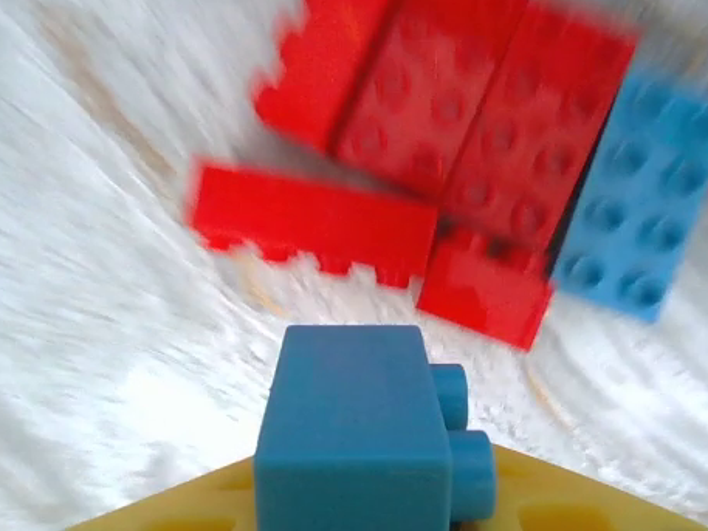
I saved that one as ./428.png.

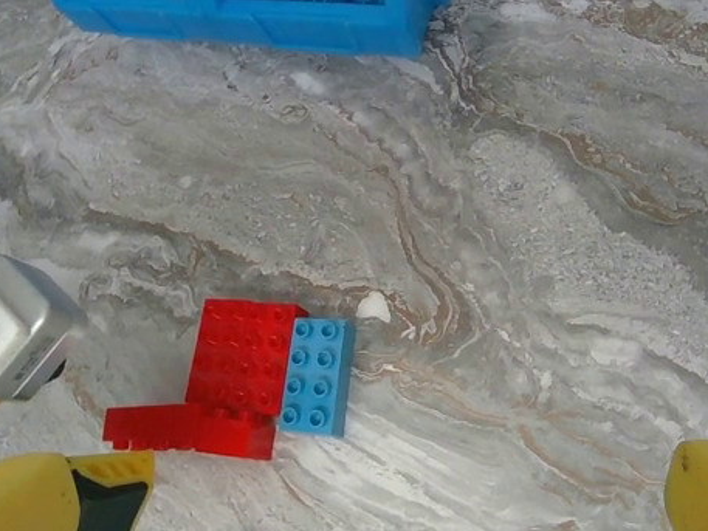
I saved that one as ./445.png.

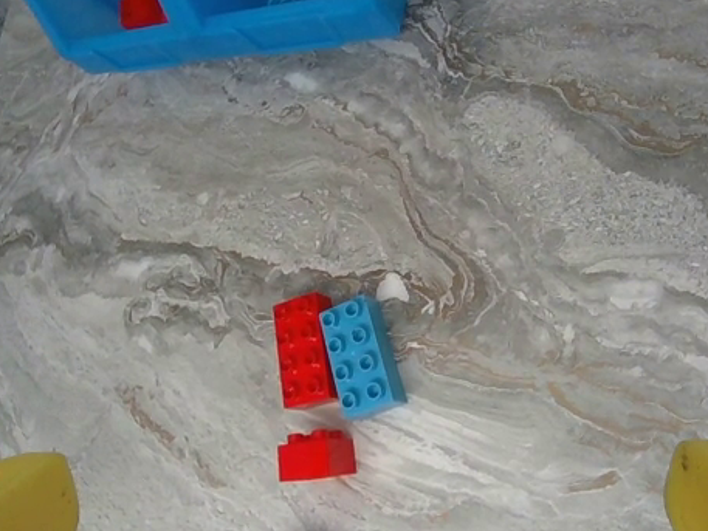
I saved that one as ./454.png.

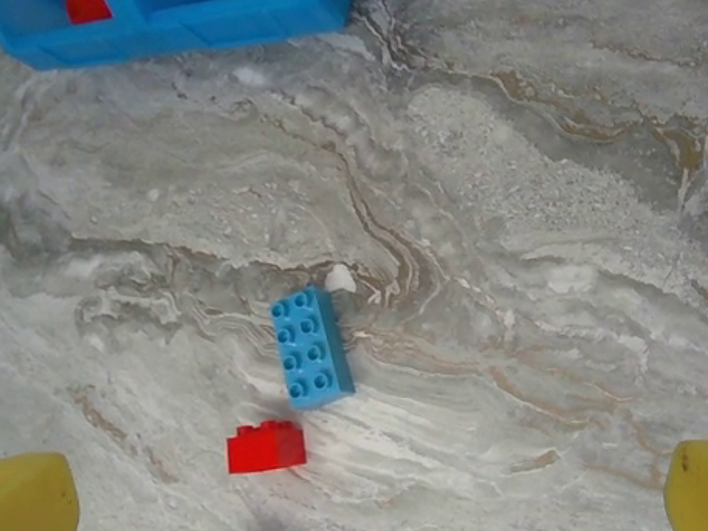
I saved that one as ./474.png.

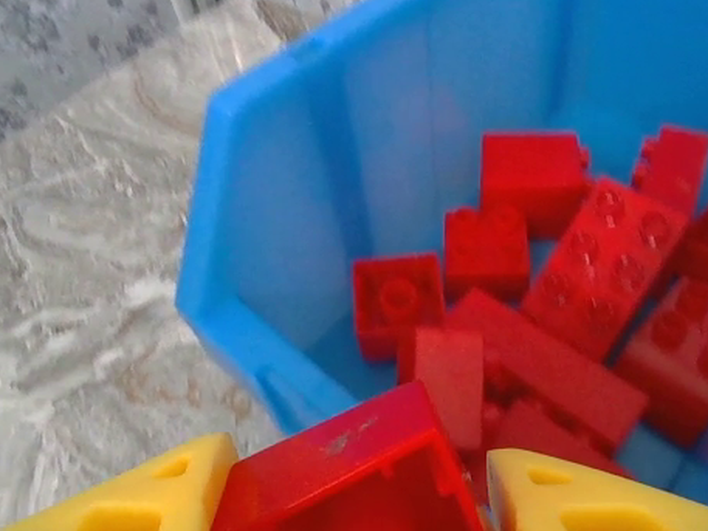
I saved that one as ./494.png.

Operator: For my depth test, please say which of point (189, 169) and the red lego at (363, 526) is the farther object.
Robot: point (189, 169)
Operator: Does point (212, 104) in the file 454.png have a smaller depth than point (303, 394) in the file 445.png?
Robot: no
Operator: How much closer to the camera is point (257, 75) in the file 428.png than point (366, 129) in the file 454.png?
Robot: 8.6 in
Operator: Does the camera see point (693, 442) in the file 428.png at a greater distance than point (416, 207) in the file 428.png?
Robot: yes
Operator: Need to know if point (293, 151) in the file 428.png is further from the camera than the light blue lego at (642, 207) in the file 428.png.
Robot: yes
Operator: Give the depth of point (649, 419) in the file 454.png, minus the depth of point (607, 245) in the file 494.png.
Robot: 3.2 in
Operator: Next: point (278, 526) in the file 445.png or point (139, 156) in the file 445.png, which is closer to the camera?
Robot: point (278, 526) in the file 445.png
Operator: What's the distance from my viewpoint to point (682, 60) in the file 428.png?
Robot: approx. 6.9 in
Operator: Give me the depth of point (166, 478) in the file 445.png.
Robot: approx. 14.5 in
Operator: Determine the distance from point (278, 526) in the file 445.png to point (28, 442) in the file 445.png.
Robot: approx. 7.7 in
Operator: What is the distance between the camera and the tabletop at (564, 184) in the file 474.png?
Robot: approx. 12.5 in
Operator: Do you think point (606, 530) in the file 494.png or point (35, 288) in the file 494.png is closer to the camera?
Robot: point (606, 530) in the file 494.png
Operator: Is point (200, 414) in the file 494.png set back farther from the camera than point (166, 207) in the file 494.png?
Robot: no
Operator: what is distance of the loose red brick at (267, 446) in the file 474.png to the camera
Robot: approx. 13.0 in
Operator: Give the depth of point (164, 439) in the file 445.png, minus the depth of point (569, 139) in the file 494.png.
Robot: 4.0 in
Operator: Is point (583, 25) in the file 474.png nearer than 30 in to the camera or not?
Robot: yes
